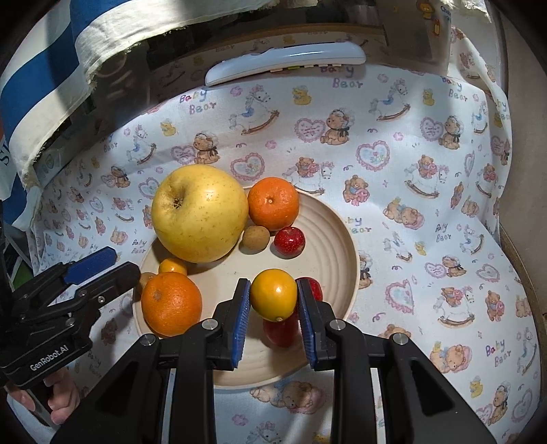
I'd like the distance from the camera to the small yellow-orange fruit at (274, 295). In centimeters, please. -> 10.5 cm
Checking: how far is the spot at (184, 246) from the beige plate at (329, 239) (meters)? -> 0.119 m
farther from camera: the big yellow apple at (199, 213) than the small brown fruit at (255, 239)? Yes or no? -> no
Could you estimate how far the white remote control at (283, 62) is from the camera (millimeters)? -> 126 mm
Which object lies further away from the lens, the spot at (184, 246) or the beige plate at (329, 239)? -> the beige plate at (329, 239)
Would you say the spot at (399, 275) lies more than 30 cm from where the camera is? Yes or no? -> no
